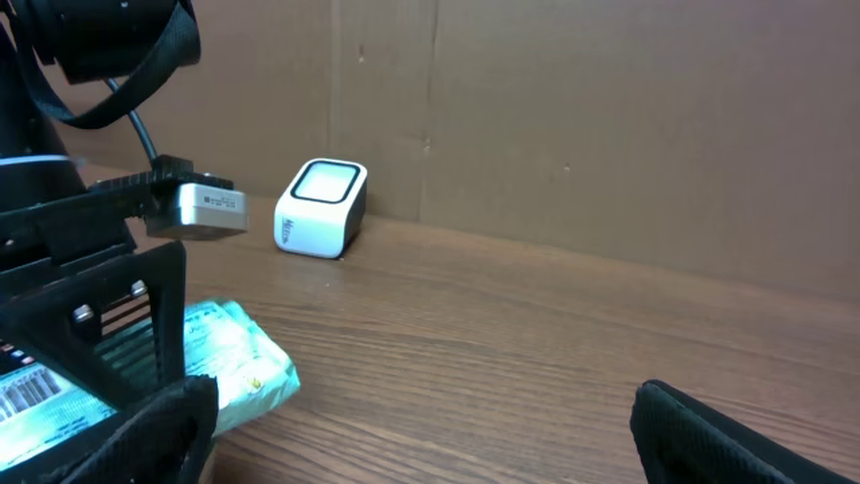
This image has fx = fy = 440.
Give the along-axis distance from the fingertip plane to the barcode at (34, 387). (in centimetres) 6.4 cm.
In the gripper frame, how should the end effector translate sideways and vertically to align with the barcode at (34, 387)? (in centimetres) Left: 16.2 cm, then down: 5.9 cm.
